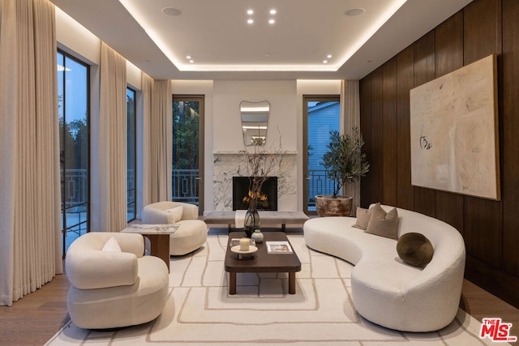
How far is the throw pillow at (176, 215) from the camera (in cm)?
476.2
